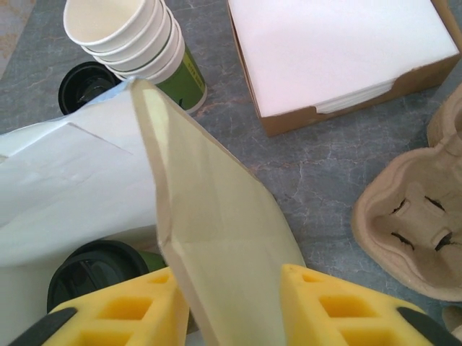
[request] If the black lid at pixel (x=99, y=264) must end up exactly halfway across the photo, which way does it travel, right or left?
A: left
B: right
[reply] B
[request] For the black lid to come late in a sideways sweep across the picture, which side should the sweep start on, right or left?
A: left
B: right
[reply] B
